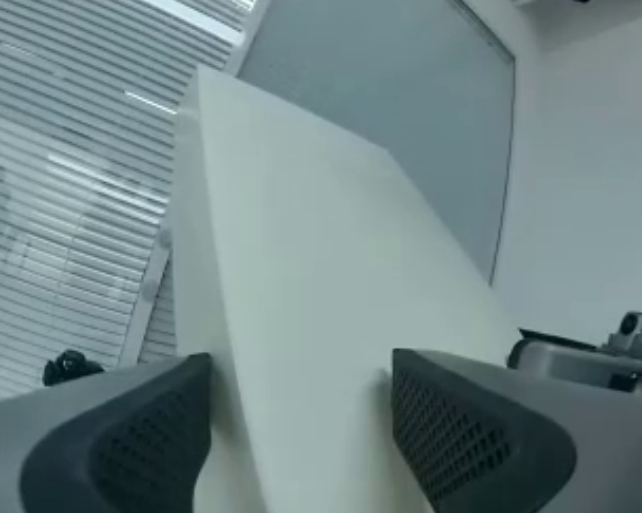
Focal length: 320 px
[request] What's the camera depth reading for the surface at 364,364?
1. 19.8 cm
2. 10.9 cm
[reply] 2. 10.9 cm
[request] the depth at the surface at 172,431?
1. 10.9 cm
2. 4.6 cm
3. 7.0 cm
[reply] 3. 7.0 cm
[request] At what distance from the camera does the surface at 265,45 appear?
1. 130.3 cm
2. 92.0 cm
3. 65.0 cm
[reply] 3. 65.0 cm
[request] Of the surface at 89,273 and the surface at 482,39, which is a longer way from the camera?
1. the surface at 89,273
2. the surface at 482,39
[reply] 2. the surface at 482,39
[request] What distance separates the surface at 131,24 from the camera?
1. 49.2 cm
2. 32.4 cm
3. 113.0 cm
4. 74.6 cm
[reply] 1. 49.2 cm
